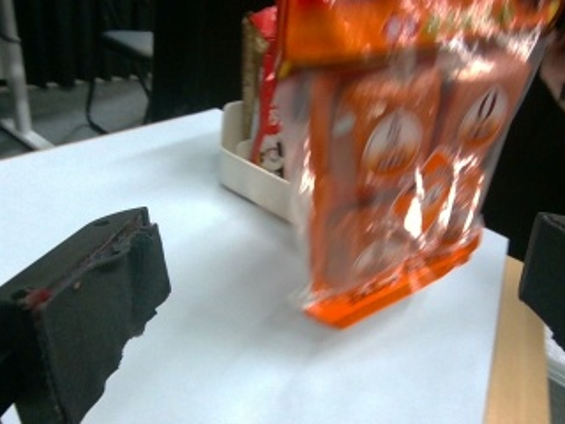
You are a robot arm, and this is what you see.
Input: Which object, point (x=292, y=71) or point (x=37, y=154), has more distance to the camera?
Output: point (x=37, y=154)
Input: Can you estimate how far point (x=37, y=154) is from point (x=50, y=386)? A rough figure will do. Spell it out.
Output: four hundred fifty-four millimetres
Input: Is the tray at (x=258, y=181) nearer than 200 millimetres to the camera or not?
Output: no
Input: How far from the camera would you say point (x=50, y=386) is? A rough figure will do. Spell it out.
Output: fifty-seven millimetres
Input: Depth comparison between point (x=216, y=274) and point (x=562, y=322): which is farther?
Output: point (x=216, y=274)
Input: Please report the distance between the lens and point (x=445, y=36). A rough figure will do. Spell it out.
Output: one hundred eighty millimetres
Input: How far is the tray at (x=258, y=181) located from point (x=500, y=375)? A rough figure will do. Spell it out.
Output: two hundred ninety-three millimetres
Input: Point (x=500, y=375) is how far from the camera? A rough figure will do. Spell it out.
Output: three hundred twenty-five millimetres
